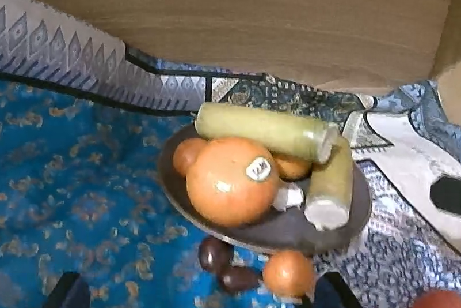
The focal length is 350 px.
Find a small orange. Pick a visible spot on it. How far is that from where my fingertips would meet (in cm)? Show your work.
Where the fingertips would meet: pixel (201, 275), depth ~ 13.1 cm
Small orange: pixel (289, 272), depth ~ 21.1 cm
Ahead = object depth - fingertip depth = 21.1 - 13.1 = 8.0 cm
Right of the fingertips ~ 5.5 cm
Down from the fingertips ~ 2.1 cm
Straight-line distance = sqrt(ahead**2 + right**2 + down**2) = sqrt(8.0**2 + 5.5**2 + 2.1**2) = 9.9 cm
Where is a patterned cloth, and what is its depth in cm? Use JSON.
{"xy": [41, 169], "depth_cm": 28.1}
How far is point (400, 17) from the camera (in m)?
0.41
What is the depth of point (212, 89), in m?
0.39
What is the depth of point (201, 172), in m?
0.24
